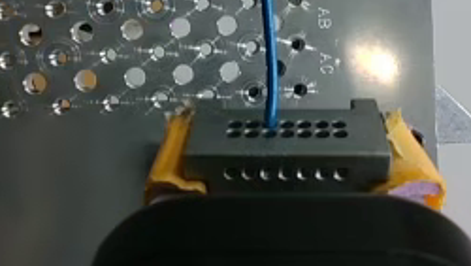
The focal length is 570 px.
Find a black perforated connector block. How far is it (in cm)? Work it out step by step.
Pixel: (324, 153)
Edges: (187, 146), (387, 146)
Size in pixels = 387 - 187 = 200 px
Real size: about 3.9 cm
Distance from the camera = focal length * real size / size in pixels = 570 * 3.9 / 200 = 11.1 cm
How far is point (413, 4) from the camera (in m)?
0.254
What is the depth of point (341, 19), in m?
0.250
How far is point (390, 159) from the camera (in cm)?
10.9
